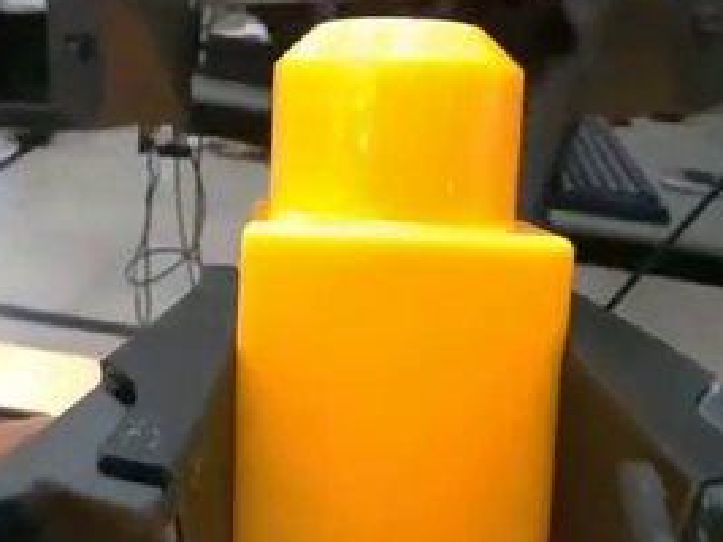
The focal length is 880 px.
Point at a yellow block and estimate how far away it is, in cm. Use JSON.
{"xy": [399, 329], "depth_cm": 7.8}
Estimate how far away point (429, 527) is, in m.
0.077
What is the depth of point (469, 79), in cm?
8.0
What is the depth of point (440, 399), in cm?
7.8
